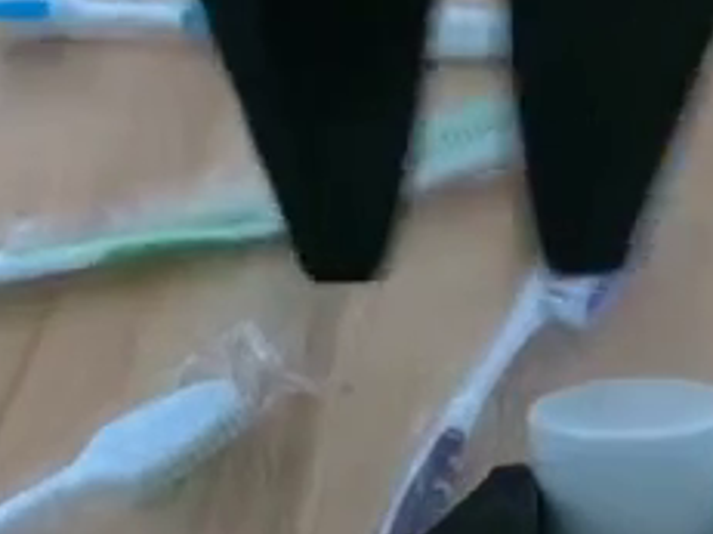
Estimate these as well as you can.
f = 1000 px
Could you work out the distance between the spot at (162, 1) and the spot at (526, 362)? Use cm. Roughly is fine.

approximately 17 cm

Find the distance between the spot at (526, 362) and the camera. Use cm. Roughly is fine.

approximately 21 cm

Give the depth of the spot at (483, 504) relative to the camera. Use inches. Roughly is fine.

approximately 4 in

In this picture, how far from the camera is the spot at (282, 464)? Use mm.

approximately 210 mm

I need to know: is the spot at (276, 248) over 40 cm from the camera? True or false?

false

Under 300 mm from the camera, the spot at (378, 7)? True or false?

true

